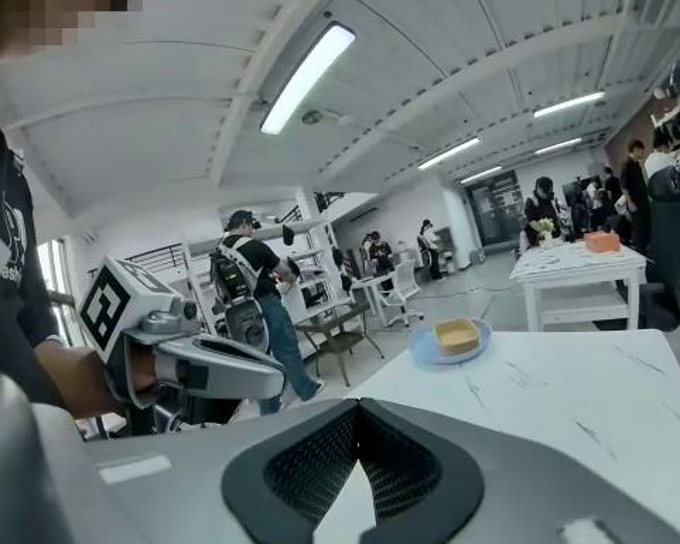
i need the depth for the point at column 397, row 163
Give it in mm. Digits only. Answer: 4206
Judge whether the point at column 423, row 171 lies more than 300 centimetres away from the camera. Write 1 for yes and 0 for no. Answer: 1
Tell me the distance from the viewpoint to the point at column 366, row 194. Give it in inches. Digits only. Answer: 198.9
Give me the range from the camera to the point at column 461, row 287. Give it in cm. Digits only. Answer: 369.7
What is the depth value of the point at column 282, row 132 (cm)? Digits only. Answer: 242.4
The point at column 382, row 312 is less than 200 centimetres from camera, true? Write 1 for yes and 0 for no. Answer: 0
